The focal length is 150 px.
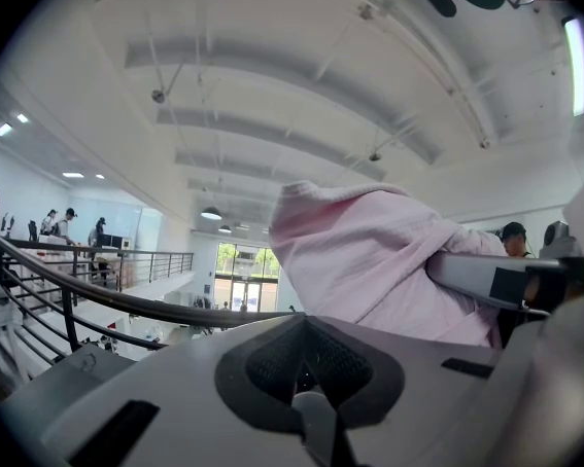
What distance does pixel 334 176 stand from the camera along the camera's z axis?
4.130 m

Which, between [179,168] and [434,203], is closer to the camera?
[434,203]

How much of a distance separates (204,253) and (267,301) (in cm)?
337.0

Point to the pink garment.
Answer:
(373,255)

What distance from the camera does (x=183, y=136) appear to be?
280.8cm

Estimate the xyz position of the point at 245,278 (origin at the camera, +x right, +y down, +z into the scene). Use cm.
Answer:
(-197.4, 188.5, 629.8)

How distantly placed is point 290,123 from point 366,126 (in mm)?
1333

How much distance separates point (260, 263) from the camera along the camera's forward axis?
6421 mm

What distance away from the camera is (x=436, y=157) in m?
2.315

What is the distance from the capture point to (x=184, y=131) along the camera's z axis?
104.90 inches

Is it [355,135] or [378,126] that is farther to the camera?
[355,135]

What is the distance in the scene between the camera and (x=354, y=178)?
395.0 cm

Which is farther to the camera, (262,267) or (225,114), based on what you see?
(262,267)

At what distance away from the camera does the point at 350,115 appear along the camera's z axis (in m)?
1.907

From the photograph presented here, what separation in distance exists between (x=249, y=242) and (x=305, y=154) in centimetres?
421.8

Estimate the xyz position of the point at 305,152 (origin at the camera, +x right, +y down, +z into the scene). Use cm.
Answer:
(27.2, -175.5, 313.7)

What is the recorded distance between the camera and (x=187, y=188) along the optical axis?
4614 millimetres

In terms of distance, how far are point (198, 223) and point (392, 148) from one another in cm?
696.2
